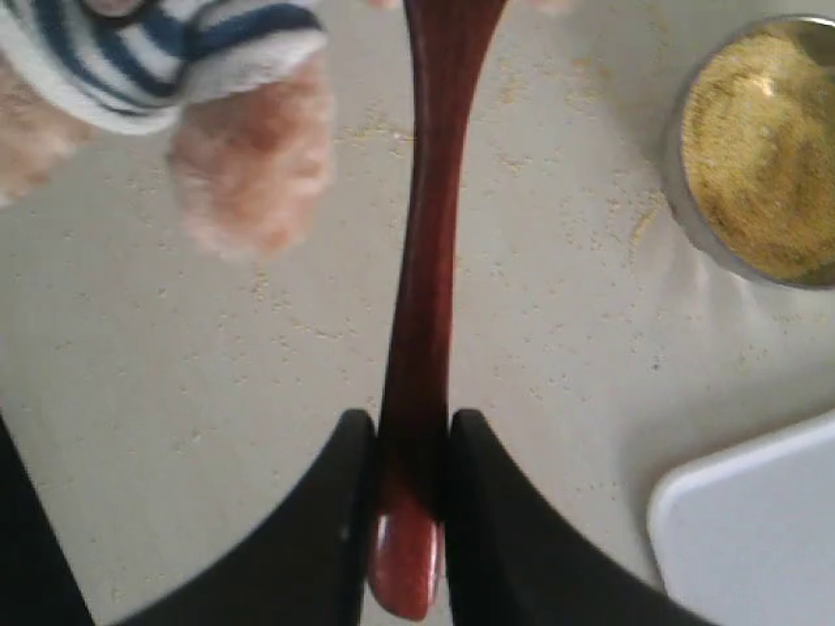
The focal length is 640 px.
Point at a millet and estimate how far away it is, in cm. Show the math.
Pixel: (770, 144)
Endpoints: (758, 34), (758, 269)
Apparent span = 269 - 34 = 235 px
Physical span: about 12.0 cm
Distance = focal length * physical span / apparent span = 640 * 12.0 / 235 = 32.7 cm
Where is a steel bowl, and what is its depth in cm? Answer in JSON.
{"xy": [680, 196], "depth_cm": 33.2}
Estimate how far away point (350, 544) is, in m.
0.075
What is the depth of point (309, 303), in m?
0.375
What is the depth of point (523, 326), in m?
0.382
